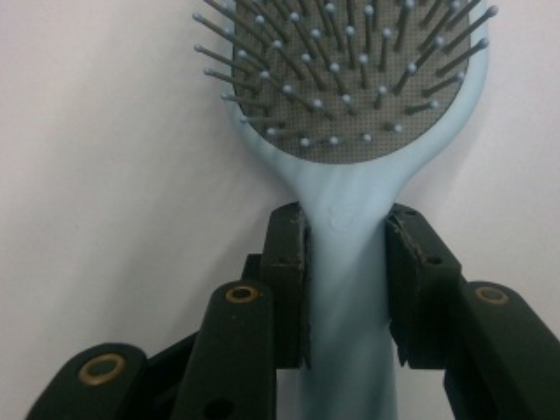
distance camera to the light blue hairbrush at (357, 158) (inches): 3.6
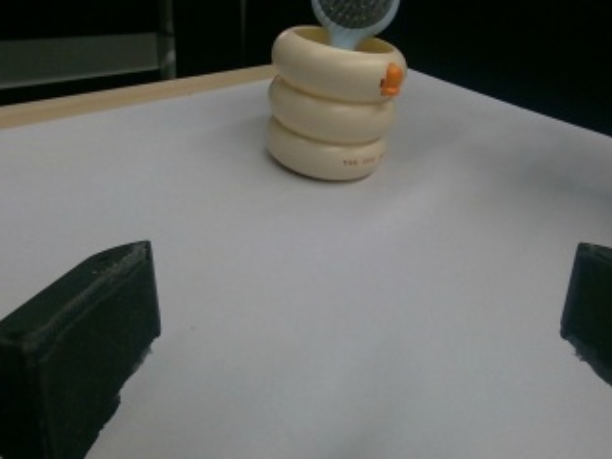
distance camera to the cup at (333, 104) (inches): 11.6
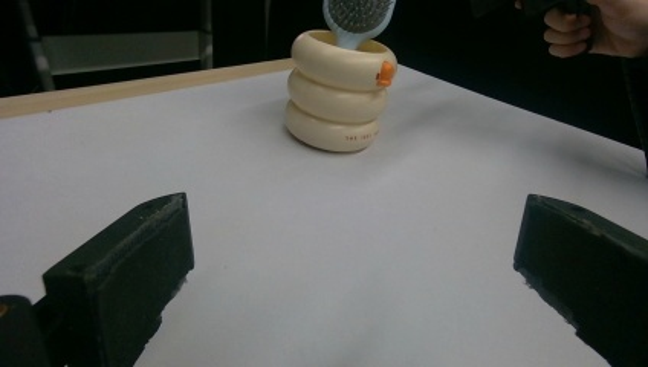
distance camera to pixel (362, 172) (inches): 12.5
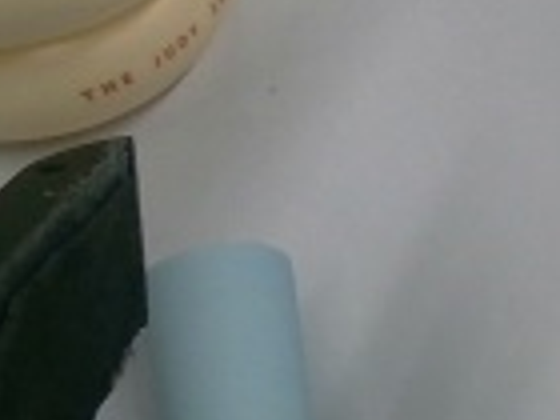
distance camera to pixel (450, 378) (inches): 7.3
